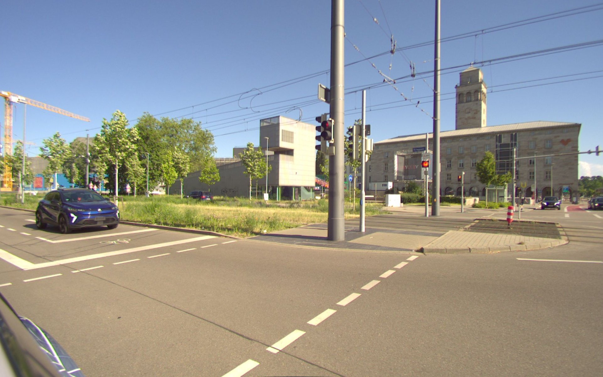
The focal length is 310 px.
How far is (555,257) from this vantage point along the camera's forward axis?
20.9ft

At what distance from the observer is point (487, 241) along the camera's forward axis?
7578 mm

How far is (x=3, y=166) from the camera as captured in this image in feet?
121

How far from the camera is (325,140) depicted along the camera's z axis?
8433mm

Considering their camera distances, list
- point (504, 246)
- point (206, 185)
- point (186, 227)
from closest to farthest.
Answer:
point (504, 246), point (186, 227), point (206, 185)

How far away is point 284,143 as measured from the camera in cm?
5066

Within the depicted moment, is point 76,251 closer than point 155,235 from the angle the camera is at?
Yes

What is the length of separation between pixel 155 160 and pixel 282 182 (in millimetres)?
35352

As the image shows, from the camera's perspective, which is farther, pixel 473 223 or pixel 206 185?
pixel 206 185

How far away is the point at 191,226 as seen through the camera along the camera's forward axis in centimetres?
1153

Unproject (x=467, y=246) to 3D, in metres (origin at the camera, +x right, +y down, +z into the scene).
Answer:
(3.86, 1.29, 7.09)

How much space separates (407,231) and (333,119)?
440 centimetres

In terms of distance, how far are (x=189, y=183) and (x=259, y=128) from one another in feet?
76.7

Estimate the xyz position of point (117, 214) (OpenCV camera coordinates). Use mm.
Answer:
(-6930, 1026, 12105)

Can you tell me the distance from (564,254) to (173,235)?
10.6 m

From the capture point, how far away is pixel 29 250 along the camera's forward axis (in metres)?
8.14

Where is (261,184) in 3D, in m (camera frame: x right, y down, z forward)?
(-5.83, -0.48, 52.26)

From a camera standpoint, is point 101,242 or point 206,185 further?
point 206,185

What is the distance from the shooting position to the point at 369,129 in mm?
10161

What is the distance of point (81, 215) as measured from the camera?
10939 mm

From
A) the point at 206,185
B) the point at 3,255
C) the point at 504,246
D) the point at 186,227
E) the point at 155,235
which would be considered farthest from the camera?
the point at 206,185

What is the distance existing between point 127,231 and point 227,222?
3.61 m

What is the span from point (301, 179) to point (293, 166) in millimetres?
2921
